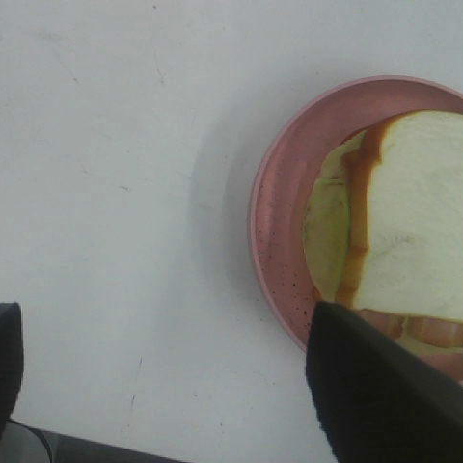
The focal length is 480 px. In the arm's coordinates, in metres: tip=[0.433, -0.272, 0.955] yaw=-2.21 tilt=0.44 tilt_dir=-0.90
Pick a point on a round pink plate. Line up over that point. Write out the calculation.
Round pink plate: pixel (355, 105)
Going straight down, the gripper lands at: (124, 278)
Offset right in the image ≈ 0.156 m
Offset up in the image ≈ 0.119 m
Image right, in the arm's axes = (cos(yaw), sin(yaw)) = (cos(-2.21), sin(-2.21)) = (-0.597, -0.803)
Image up, in the arm's axes = (-sin(yaw), cos(yaw)) = (0.803, -0.597)
Move = offset right × image right + offset up × image up = 0.156 × (-0.597, -0.803) + 0.119 × (0.803, -0.597) = (0.002, -0.196) m
Target = tip + move = (0.433, -0.272) + (0.002, -0.196) = (0.435, -0.468) m
Distance to move = √(0.002² + (-0.196)²) = 0.196 m
Lined up already (within 0.02 m)? 0.196 ≥ 0.02, so no
